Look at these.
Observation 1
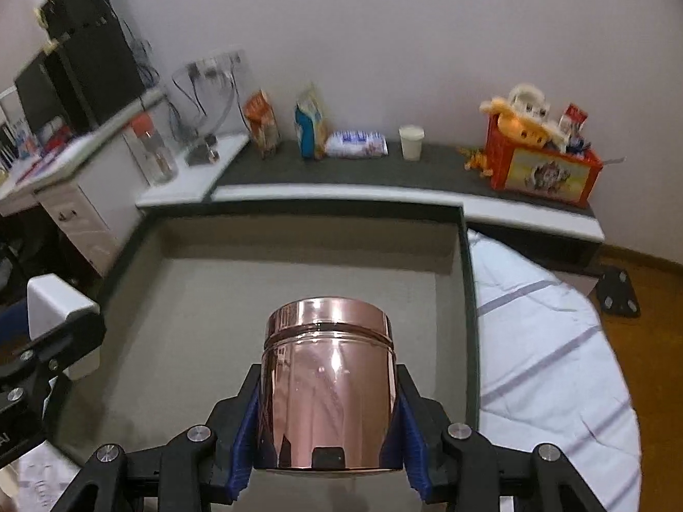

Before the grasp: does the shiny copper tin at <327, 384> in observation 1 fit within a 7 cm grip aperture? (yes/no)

yes

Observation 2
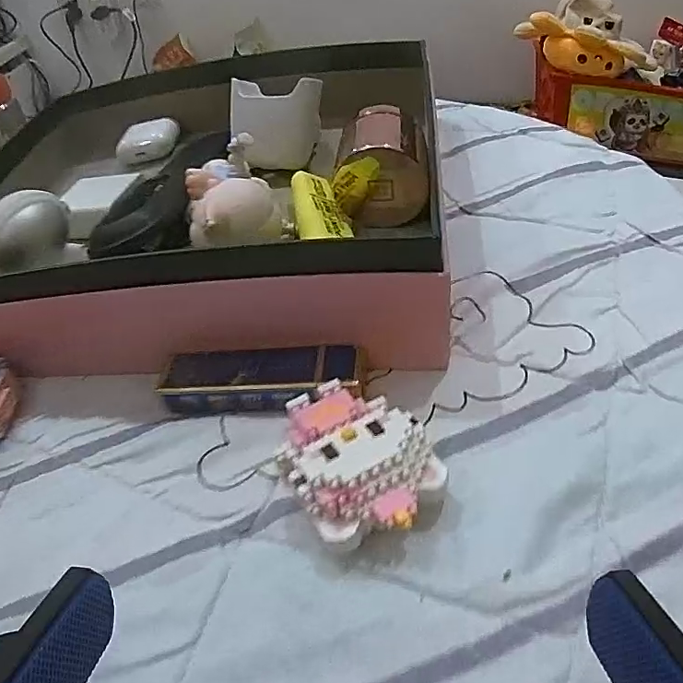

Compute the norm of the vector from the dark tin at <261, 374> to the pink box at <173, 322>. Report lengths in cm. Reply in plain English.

About 4.0 cm, straight-line.

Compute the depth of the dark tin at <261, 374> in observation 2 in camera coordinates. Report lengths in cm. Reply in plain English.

Estimated at 20.9 cm.

